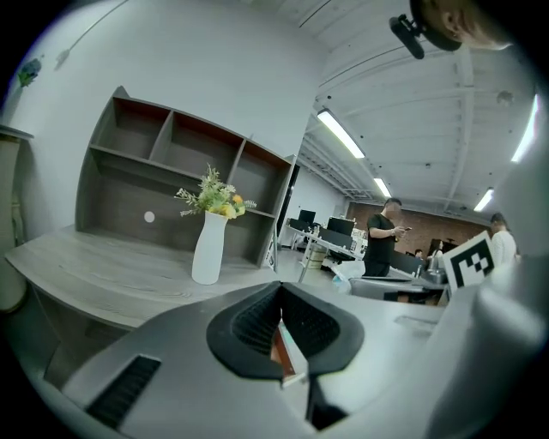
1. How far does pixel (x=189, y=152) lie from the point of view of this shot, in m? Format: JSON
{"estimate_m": 0.478}
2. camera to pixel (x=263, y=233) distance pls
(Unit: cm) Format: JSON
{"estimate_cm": 67.6}
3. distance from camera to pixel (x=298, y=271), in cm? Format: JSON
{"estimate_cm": 254.8}
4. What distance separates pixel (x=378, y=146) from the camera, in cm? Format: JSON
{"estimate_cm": 204.3}
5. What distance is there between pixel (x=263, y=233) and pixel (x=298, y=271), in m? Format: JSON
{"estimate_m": 2.201}
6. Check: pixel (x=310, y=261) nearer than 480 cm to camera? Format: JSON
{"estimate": true}
